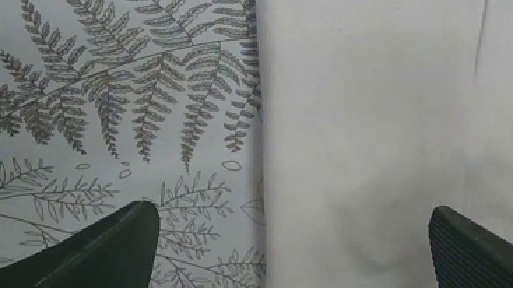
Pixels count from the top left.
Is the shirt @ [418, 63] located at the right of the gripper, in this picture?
yes

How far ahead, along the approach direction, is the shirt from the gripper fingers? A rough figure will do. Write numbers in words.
thirteen centimetres

